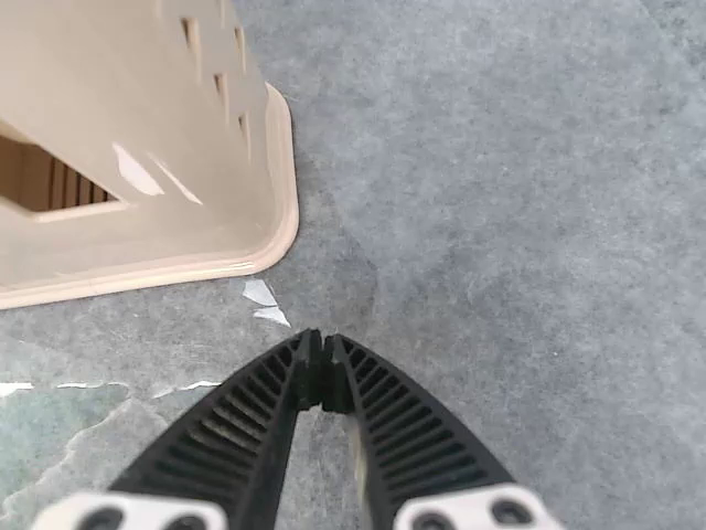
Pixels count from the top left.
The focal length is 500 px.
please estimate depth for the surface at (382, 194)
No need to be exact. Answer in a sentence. Its depth is about 168 mm.
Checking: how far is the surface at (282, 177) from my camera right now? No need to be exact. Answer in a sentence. It's 168 mm away.
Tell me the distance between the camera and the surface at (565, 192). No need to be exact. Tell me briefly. 162 mm.
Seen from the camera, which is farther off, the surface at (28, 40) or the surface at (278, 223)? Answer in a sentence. My answer is the surface at (278, 223).
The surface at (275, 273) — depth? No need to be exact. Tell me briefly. Around 164 mm.
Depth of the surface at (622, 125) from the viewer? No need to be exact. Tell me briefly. About 166 mm from the camera.
